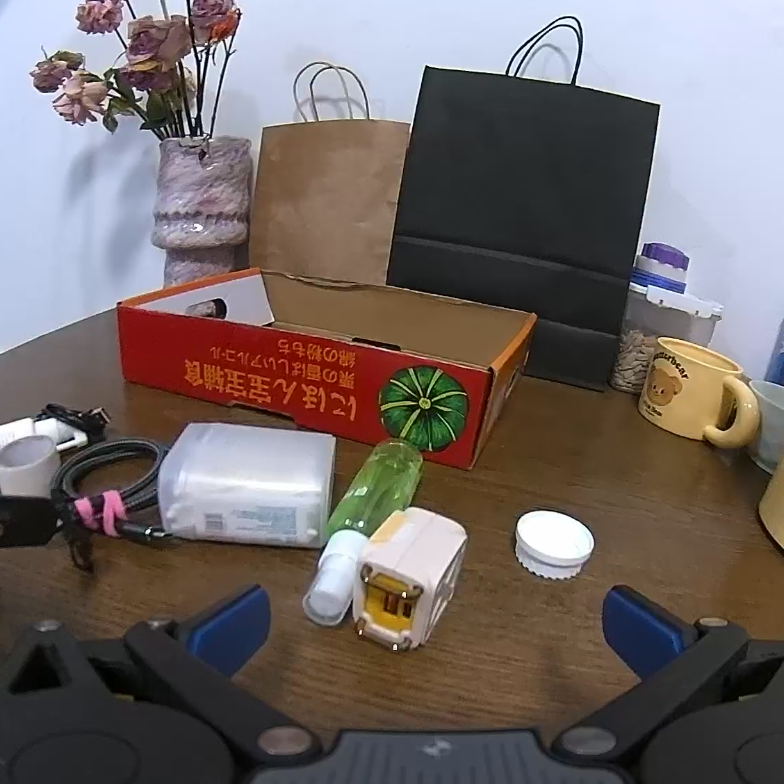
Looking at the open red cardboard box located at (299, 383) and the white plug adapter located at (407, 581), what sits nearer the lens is the white plug adapter.
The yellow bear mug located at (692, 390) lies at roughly 44.8 cm from the camera.
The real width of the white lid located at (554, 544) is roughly 4.2 cm.
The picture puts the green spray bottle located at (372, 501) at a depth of 25.2 cm.
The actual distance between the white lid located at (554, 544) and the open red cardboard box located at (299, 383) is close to 20.7 cm.
